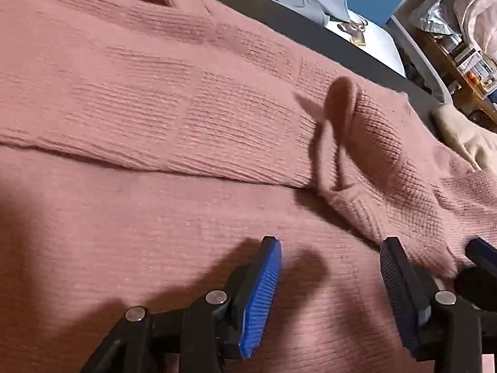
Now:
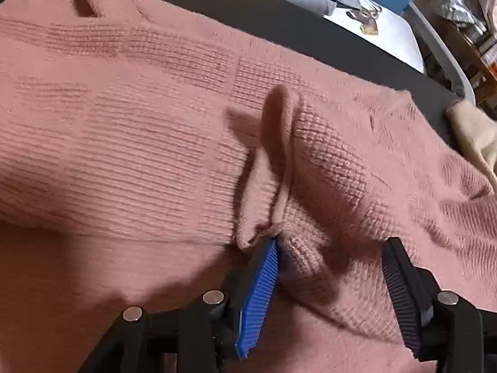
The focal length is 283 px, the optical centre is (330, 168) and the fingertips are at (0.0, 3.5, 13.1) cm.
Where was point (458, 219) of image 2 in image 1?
[453, 188]
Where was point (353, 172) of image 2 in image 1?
[395, 136]
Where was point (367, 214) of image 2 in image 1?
[404, 169]
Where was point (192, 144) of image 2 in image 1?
[283, 115]
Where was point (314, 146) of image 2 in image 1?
[370, 118]
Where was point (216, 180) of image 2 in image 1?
[300, 142]
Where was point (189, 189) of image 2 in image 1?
[285, 146]
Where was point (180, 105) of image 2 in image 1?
[267, 86]
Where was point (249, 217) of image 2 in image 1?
[324, 168]
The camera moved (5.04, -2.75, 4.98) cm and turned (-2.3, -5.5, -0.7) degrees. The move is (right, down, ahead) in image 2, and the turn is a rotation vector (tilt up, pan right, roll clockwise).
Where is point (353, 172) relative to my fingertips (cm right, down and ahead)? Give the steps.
In image 1: (395, 136)
Lens distortion: small
Corrected for the turn = (395, 136) rotated by (2.3, 5.5, 0.7) degrees = (425, 124)
Parallax in x = 425 - 353 = 72 px
Pixels from centre = 425 - 330 = 95 px
Depth = (focal length · move right - pixels from centre · move ahead) / parallax = (283 · 5.04 - 95 · 4.98) / 72 = (1426.32 - 473.1) / 72 = 953.22 / 72 = 13.2 cm
Right of the camera = (x - centre x) · depth / focal length = (353 - 330) · 13.2 / 283 = 1.1 cm
Down from the camera = (y - centre y) · depth / focal length = (172 - 168) · 13.2 / 283 = 0.2 cm
From the fingertips = (right, down, depth) - fingertips = (1.1, 0.2, 13.2) - (0.0, 3.5, 13.1) = (1.1, -3.3, 0.1) cm
Is that point where the fingertips would close? no
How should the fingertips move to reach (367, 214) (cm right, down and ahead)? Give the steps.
In image 1: (404, 169)
Lens distortion: small
Corrected for the turn = (404, 169) rotated by (2.3, 5.5, 0.7) degrees = (434, 159)
Parallax in x = 434 - 367 = 67 px
Pixels from centre = 434 - 330 = 104 px
Depth = (focal length · move right - pixels from centre · move ahead) / parallax = (283 · 5.04 - 104 · 4.98) / 67 = (1426.32 - 517.92) / 67 = 908.4 / 67 = 13.6 cm
Right of the camera = (x - centre x) · depth / focal length = (367 - 330) · 13.6 / 283 = 1.8 cm
Down from the camera = (y - centre y) · depth / focal length = (214 - 168) · 13.6 / 283 = 2.2 cm
From the fingertips = (right, down, depth) - fingertips = (1.8, 2.2, 13.6) - (0.0, 3.5, 13.1) = (1.8, -1.3, 0.5) cm
Is that point where the fingertips would close? maybe
